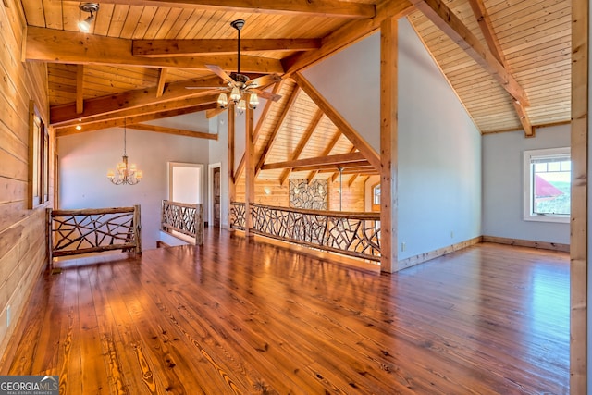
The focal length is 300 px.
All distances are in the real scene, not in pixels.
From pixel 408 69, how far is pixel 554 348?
12.9ft

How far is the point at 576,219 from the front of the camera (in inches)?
57.1

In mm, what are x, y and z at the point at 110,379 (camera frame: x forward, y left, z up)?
(1851, 1155, -1135)

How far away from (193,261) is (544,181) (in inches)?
287

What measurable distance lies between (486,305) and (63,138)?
10.0m

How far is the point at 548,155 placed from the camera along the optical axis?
6.22 metres

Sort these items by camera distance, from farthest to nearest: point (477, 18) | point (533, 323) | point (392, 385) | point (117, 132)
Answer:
point (117, 132)
point (477, 18)
point (533, 323)
point (392, 385)

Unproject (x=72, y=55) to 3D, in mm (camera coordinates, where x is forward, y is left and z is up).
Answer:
(3520, 2645, 1676)

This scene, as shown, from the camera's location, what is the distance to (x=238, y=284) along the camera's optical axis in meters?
3.70

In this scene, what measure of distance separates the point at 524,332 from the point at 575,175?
5.65ft

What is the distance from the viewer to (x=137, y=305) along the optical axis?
301 centimetres

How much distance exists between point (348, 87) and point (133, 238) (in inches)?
182

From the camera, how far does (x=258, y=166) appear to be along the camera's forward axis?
8.27m

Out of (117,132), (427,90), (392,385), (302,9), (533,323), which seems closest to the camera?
(392,385)

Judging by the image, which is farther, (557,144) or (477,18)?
(557,144)

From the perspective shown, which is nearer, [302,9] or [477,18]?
[302,9]

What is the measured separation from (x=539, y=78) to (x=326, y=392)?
619 centimetres

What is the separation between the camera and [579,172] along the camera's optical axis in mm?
1441

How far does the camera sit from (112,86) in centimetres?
532

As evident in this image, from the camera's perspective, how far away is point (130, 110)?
6730 millimetres

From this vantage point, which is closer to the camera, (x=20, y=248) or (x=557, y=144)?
(x=20, y=248)

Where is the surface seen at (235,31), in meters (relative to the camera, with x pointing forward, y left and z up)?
(4.25, 0.87, 2.37)

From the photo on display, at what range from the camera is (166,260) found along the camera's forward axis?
4.85m
